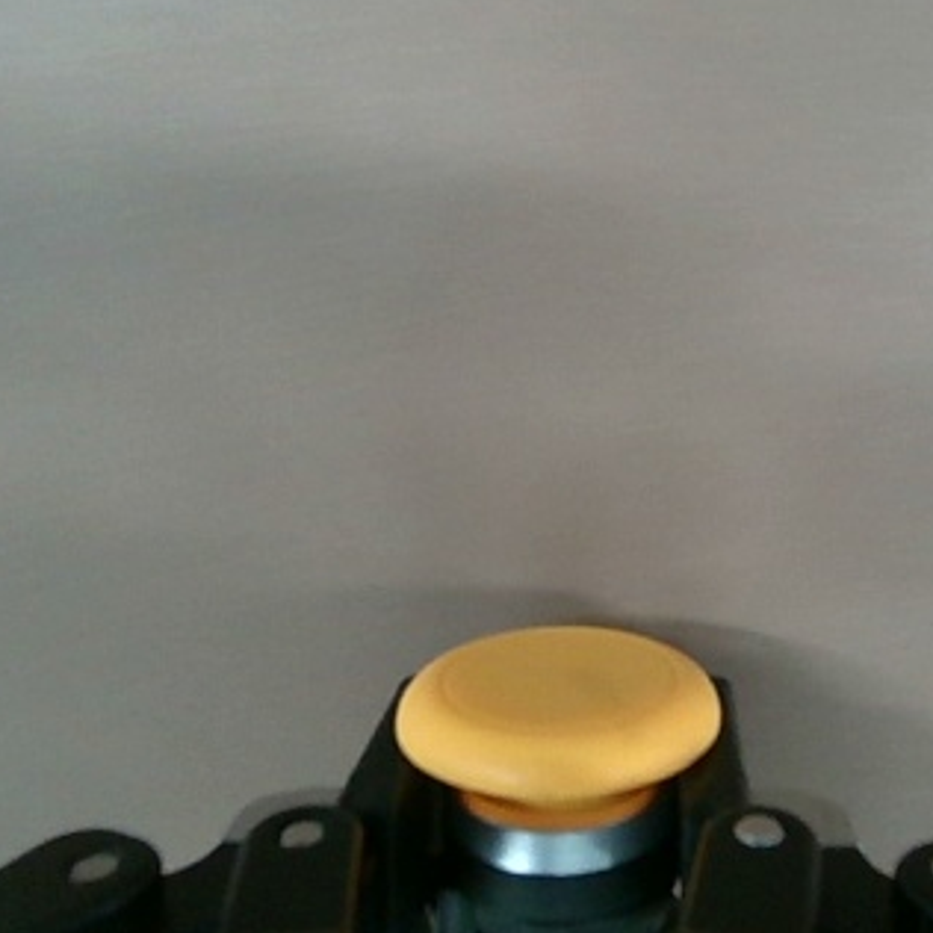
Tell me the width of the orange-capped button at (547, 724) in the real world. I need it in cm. about 3.8 cm
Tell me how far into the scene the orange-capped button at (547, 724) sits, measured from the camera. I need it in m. about 0.129 m
